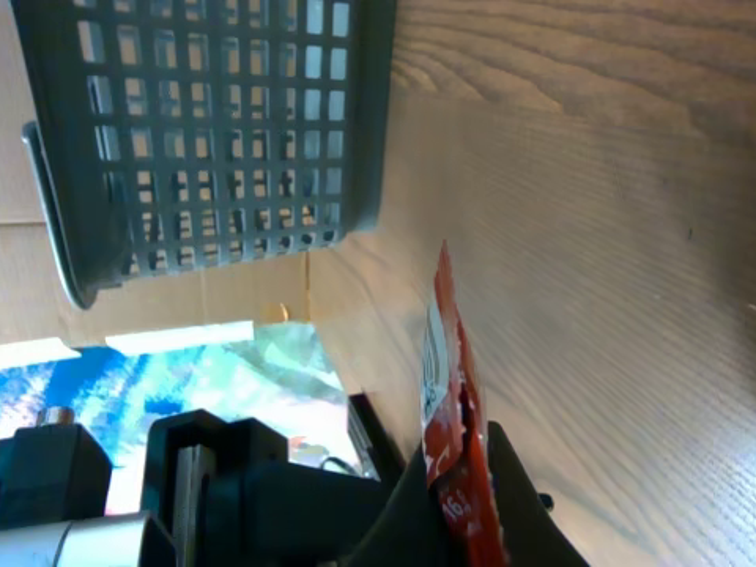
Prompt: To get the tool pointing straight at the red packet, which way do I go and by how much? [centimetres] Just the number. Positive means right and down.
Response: 0.0, -1.7

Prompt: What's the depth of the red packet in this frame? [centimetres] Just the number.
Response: 8.2

